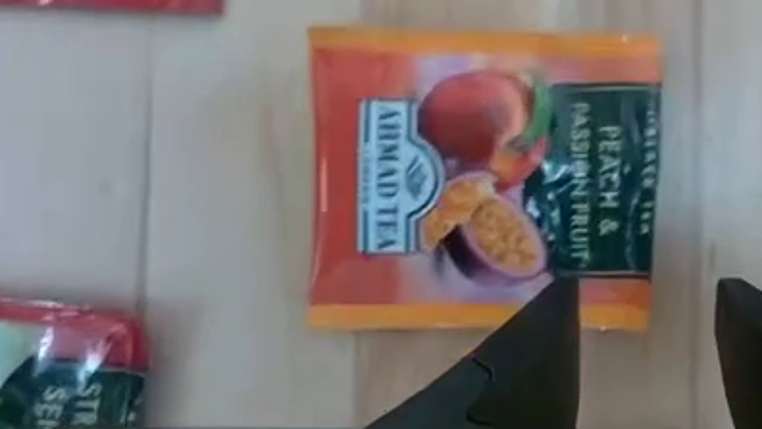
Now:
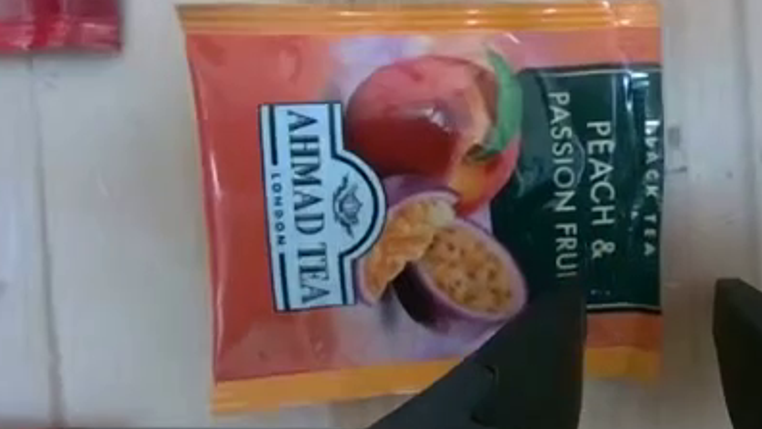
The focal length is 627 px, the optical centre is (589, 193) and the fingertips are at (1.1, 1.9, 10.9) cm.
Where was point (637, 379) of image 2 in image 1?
[632, 330]
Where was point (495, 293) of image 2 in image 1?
[521, 254]
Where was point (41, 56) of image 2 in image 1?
[160, 14]
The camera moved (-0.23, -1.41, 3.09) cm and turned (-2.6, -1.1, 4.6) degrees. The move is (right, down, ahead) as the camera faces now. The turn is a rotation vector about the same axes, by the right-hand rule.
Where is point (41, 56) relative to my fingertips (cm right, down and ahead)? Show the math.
Same point in image 1: (160, 14)
Lens distortion: small
Without the rotation = (160, 14) rotated by (2.6, 1.1, -4.6) degrees = (158, 20)
Shift in x = 158 - 41 = 117 px
Pixels from centre = 158 - 589 = -431 px
Depth = (focal length * move right - pixels from centre * move ahead) / shift = (627 * (-0.23) - (-431) * 3.09) / 117 = (-144.21 - (-1331.79)) / 117 = 1187.58 / 117 = 10.2 cm
Right of the camera = (x - centre x) * depth / focal length = (41 - 589) * 10.2 / 627 = -8.9 cm
Down from the camera = (y - centre y) * depth / focal length = (56 - 193) * 10.2 / 627 = -2.2 cm
From the fingertips = (right, down, depth) - fingertips = (-8.9, -2.2, 10.2) - (1.1, 1.9, 10.9) = (-10.0, -4.1, -0.7) cm
Is that point where the fingertips would close? no
